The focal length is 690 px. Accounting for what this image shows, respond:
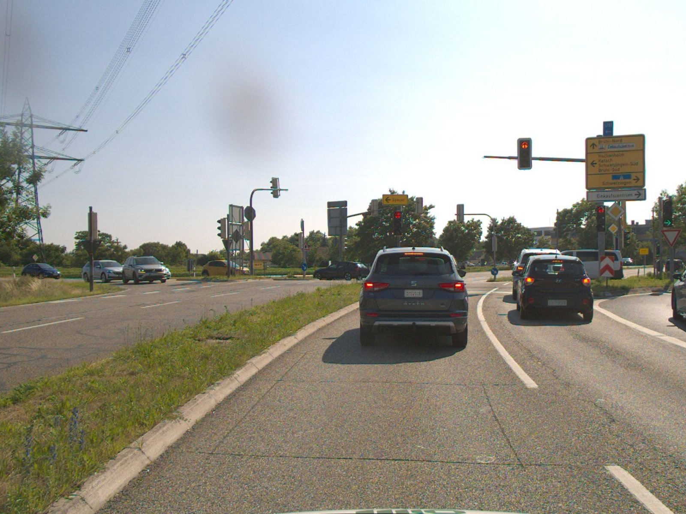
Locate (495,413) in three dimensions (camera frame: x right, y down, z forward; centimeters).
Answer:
(148, 144, 665)

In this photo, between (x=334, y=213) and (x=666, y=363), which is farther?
(x=334, y=213)

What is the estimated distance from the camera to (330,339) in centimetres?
1239

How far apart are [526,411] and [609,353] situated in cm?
448

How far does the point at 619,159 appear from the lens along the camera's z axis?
97.8 feet

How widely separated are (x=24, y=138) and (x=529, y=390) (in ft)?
59.1

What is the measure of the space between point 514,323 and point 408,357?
5641mm

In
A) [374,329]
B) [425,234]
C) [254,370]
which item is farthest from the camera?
[425,234]

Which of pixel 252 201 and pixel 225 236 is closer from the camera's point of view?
pixel 225 236

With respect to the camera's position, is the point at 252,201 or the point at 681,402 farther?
the point at 252,201

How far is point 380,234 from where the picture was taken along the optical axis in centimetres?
7369

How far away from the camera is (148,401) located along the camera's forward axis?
6449 mm

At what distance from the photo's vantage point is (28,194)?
71.9 feet

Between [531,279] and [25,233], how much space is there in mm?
16186

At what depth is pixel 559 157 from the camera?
30980 mm

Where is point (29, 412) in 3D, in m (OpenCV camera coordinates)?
(-2.69, 1.28, 6.08)

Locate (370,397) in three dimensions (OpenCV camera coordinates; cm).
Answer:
(29, 142, 736)

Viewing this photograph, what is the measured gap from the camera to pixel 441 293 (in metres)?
10.8

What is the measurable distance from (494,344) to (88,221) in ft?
78.8

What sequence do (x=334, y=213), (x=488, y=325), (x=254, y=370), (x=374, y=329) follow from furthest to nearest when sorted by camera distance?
(x=334, y=213) > (x=488, y=325) > (x=374, y=329) > (x=254, y=370)

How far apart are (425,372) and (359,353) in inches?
73.8

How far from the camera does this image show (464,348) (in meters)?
11.1

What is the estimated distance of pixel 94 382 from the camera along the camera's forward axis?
23.8ft
